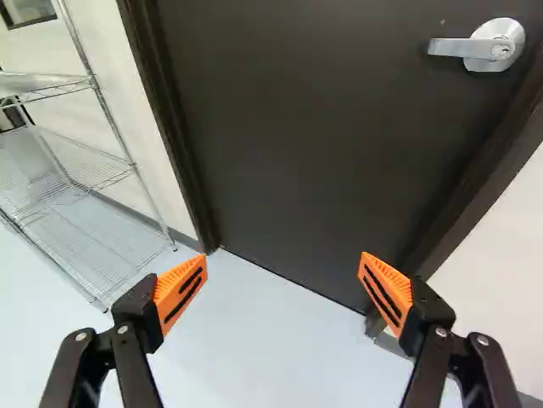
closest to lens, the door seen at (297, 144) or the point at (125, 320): The point at (125, 320).
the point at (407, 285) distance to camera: 0.130 m.
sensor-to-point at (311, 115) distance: 0.579 m.
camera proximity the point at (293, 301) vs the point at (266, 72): The point at (266, 72).
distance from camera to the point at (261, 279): 1.131 m.
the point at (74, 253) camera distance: 1.289 m.
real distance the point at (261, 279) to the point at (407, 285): 1.078 m.
